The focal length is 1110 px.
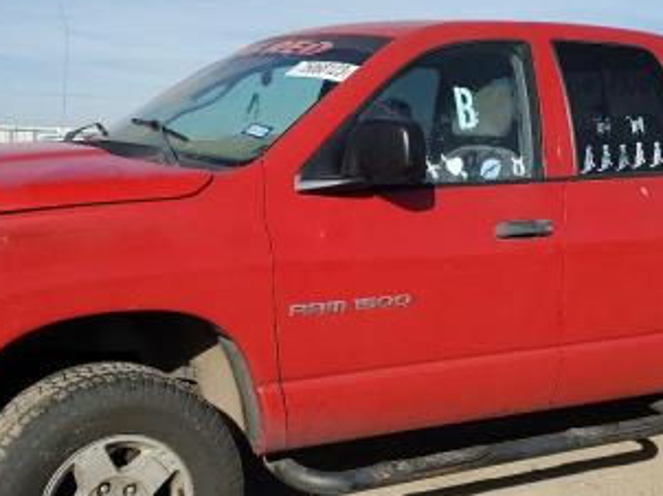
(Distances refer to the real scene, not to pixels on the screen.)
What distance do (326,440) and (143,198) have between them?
3.55ft

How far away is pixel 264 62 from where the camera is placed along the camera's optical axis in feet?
15.0

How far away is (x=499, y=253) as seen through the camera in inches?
160

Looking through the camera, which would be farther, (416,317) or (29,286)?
(416,317)

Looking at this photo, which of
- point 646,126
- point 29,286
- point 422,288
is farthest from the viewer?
point 646,126

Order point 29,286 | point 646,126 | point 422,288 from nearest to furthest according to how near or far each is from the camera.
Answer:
point 29,286 → point 422,288 → point 646,126

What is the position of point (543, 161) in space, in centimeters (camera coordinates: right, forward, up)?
(81, 428, 33)

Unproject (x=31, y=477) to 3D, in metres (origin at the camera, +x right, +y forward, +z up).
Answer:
(-0.89, 3.32, -0.68)

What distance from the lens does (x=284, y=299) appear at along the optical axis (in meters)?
3.67

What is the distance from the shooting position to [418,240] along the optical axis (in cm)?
390

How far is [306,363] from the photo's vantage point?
3754 mm

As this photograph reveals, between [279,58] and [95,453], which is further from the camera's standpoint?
[279,58]

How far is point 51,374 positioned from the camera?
374 centimetres

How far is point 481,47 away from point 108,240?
1.76m

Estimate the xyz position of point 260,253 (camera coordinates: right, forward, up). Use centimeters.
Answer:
(-23, 363, -2)

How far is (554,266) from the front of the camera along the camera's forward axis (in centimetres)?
419

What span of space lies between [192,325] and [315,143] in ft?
2.46

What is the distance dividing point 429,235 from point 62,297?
51.2 inches

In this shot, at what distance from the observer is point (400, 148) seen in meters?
3.62

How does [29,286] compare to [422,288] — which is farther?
[422,288]

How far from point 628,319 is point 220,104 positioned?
183 cm

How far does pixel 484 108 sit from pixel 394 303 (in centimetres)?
97

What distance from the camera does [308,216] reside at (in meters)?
3.75
